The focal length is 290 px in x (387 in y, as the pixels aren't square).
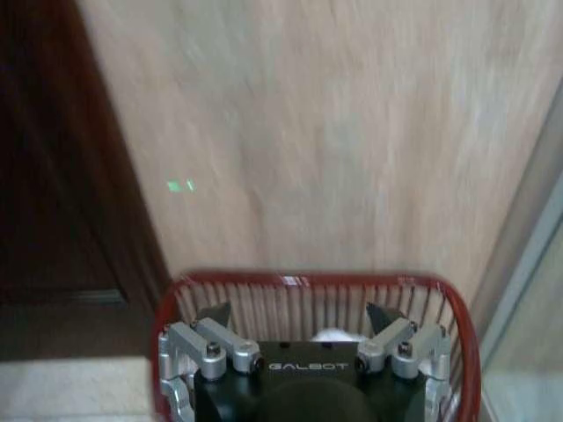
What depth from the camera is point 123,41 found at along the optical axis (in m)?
0.321

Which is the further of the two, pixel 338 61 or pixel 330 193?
pixel 330 193

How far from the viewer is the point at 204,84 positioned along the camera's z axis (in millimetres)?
342

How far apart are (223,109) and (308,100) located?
0.105 meters

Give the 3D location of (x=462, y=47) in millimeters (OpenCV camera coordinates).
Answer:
(192, -136, 309)

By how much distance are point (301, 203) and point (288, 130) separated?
8.7 centimetres

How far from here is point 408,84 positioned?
33.1cm

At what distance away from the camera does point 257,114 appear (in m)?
0.357

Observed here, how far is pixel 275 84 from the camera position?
1.110ft

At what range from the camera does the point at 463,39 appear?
305 mm

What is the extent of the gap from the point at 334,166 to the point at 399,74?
0.113 metres

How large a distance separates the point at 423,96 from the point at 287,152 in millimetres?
171

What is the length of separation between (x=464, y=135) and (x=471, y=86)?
0.155 ft

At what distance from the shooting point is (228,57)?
326 millimetres

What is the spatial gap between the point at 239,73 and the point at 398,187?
0.782ft

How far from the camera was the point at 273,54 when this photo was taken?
0.323 metres

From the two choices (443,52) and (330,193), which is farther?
(330,193)

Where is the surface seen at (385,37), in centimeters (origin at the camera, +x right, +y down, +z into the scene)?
(10.9, -14.4, 30.9)

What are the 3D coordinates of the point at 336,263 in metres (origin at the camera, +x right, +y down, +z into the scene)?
(0.083, 0.060, 0.463)

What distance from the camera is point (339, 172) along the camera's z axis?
1.277ft
